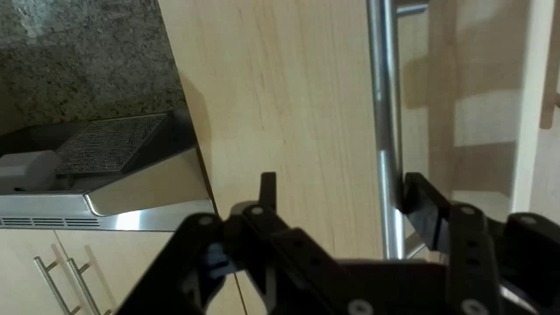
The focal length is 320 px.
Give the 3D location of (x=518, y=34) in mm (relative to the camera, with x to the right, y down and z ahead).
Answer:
(237, -124, 323)

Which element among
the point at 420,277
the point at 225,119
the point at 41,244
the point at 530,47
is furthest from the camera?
the point at 41,244

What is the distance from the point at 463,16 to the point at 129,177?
16.71 inches

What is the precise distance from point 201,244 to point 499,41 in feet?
1.208

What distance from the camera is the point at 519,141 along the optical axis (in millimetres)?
362

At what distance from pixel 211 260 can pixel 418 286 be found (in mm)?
66

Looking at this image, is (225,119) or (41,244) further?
(41,244)

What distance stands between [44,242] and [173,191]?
1.332ft

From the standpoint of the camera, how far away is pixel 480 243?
95 mm

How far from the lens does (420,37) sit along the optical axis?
0.345 m

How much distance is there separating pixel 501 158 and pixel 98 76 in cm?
87.7

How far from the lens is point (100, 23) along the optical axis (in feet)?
2.502

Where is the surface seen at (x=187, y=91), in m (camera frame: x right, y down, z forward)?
(-0.131, -0.092, 0.443)

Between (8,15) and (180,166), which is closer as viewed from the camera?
(180,166)

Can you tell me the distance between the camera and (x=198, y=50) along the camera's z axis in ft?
1.365

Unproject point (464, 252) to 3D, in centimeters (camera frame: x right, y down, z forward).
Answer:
(5.2, 2.7, 9.2)

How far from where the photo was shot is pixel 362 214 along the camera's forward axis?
44.8 centimetres

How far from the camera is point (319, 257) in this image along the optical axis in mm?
89

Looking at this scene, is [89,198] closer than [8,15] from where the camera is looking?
Yes

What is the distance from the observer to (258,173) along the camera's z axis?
46.3 cm

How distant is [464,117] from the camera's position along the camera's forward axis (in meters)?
0.366

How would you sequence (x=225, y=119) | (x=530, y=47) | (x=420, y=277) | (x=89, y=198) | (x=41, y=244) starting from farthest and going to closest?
(x=41, y=244) > (x=225, y=119) > (x=89, y=198) > (x=530, y=47) > (x=420, y=277)

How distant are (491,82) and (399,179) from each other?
10.22 inches
